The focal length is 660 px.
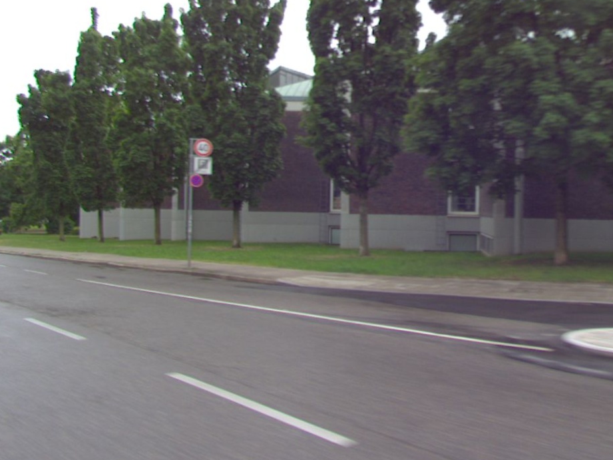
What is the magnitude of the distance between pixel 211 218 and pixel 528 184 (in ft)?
95.6

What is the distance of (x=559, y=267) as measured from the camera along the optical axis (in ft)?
63.7

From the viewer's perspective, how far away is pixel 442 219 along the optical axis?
3301cm

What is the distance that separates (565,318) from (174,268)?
17399 millimetres

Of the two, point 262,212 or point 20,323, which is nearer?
point 20,323

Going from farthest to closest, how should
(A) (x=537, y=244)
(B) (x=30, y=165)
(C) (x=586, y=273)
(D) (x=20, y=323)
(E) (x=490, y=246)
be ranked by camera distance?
(B) (x=30, y=165), (E) (x=490, y=246), (A) (x=537, y=244), (C) (x=586, y=273), (D) (x=20, y=323)

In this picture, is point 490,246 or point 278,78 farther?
point 278,78

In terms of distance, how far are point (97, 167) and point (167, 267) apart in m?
29.4

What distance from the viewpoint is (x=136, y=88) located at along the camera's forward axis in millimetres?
41251

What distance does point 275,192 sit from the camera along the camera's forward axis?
4184 cm

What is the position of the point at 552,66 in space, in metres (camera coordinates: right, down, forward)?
(6.31, -4.10, 16.22)

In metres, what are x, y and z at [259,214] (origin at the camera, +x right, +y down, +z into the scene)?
(-2.78, -0.94, 42.10)

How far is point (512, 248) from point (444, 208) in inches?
303

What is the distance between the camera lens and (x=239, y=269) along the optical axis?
2357 cm

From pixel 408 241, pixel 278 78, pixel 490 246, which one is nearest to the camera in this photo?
pixel 490 246

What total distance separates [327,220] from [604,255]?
2020cm

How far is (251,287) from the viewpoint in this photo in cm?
1938

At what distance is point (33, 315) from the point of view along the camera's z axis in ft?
40.1

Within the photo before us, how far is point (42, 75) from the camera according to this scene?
59240 millimetres

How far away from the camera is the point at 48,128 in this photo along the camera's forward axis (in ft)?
195

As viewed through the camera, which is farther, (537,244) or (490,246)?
(490,246)

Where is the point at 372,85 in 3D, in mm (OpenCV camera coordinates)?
(2991, -6334, 29694)

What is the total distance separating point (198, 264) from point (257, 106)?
9832 mm
